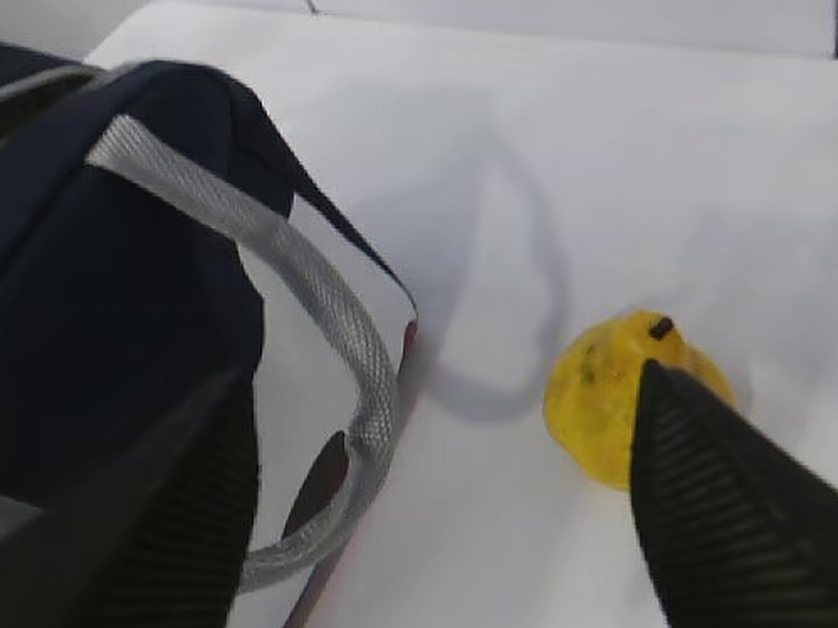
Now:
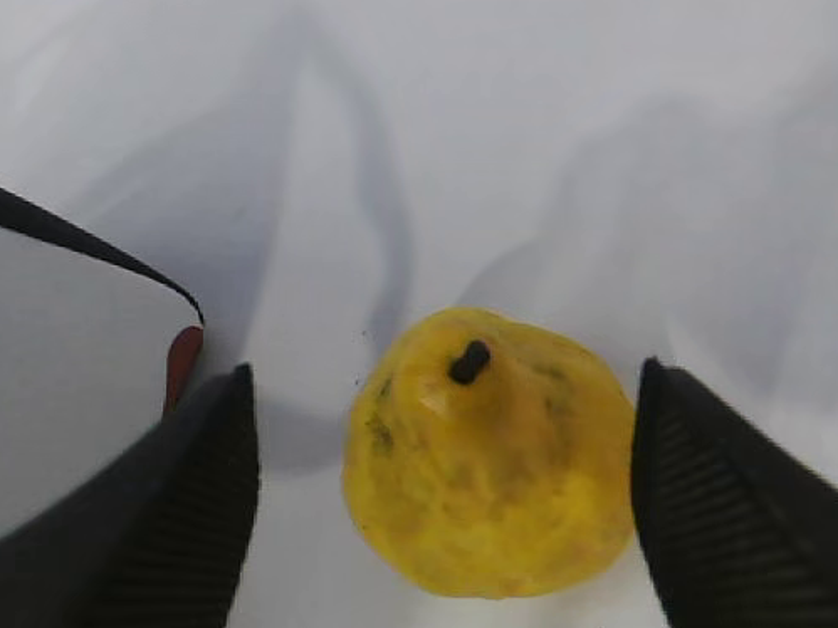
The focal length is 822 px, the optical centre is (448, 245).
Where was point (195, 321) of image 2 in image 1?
[415, 319]
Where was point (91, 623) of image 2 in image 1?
on the gripper
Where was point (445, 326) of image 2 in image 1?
[642, 312]
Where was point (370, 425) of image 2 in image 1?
[579, 370]
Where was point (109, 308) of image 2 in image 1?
[380, 296]
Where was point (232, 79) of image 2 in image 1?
[434, 165]
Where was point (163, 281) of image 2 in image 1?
[402, 288]
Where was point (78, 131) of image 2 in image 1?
hidden
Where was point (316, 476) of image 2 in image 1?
[498, 426]
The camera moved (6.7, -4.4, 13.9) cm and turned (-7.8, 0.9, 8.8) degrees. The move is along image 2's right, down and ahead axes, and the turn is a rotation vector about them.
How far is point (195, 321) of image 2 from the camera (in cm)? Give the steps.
In image 1: (415, 319)
Lens distortion: small
With the camera's turn undone = (415, 319) rotated by (7.8, -0.9, -8.8) degrees = (405, 212)
Shift in x = 405 − 195 = 210 px
Pixels from centre = 405 − 448 = -43 px
Depth = (focal length × move right − pixels from centre × move ahead) ÷ shift = (822 × 6.7 − (-43) × 13.9) ÷ 210 = (5507.4 − (-597.7)) ÷ 210 = 6105.1 ÷ 210 = 29.1 cm
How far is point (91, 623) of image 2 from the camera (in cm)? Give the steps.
In image 1: it moves with the camera, so can't triangulate
Estimated depth ≈ 6.8 cm
